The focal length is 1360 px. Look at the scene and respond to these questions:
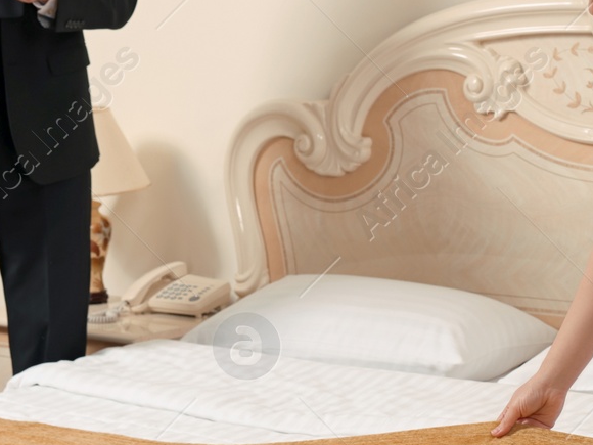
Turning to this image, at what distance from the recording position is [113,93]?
372 cm

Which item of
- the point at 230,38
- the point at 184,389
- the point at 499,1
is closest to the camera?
the point at 184,389

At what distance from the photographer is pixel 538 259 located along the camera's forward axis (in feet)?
9.83

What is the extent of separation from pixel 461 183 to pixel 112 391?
3.24 feet

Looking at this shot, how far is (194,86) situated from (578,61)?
113 centimetres

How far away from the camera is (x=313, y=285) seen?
2993mm

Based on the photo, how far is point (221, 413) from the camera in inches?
92.4

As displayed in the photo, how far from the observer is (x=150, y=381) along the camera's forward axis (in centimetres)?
254

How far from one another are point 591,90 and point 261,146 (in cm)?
85

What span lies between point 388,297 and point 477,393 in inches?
19.8

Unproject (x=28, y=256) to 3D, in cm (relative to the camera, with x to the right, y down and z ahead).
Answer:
(-54, 7, 285)

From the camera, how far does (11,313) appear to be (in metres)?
2.90

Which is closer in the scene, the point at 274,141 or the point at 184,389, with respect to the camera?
the point at 184,389

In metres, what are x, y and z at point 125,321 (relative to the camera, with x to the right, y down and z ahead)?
(-0.40, 0.23, 3.26)

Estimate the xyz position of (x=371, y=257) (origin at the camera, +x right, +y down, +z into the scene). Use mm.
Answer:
(179, 82, 3220)

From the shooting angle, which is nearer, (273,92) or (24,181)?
(24,181)

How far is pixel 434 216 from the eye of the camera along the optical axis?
3135 mm

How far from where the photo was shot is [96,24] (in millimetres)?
2758

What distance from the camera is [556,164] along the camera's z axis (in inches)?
115

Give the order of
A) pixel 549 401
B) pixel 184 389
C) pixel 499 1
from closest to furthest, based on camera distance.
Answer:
pixel 549 401, pixel 184 389, pixel 499 1

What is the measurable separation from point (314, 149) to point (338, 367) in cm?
76

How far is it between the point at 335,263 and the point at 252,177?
11.6 inches

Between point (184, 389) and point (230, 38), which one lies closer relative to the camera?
point (184, 389)
